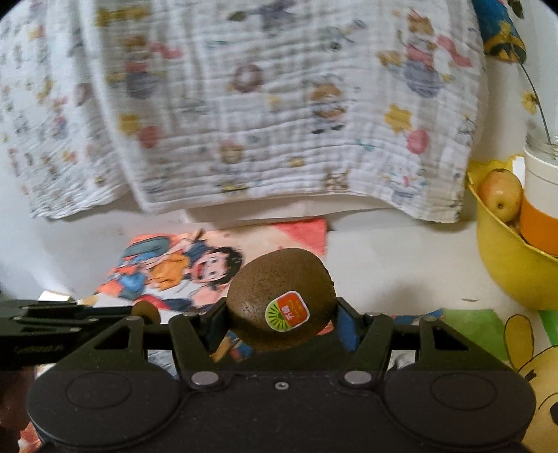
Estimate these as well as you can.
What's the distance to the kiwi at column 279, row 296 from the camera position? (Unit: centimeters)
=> 11.7
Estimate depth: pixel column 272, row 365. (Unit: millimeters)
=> 224
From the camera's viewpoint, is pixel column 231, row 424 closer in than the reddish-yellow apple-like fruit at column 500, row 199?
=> yes
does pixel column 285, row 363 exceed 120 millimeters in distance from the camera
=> yes
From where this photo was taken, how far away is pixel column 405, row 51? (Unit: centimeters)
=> 17.6
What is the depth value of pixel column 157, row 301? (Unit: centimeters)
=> 32.8
